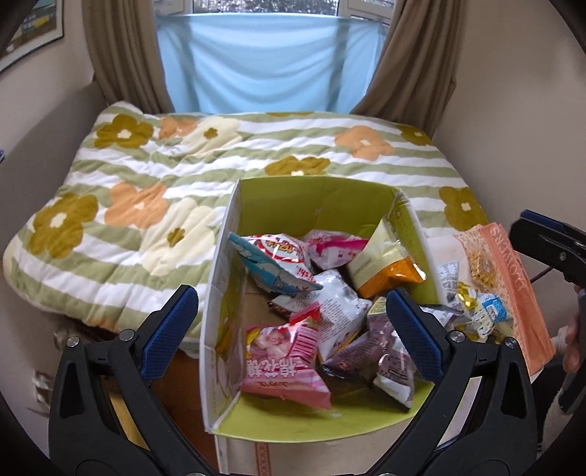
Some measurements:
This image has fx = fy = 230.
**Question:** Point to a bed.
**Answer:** (147, 176)

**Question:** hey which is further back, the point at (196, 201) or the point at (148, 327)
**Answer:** point at (196, 201)

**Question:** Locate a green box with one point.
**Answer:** (315, 200)

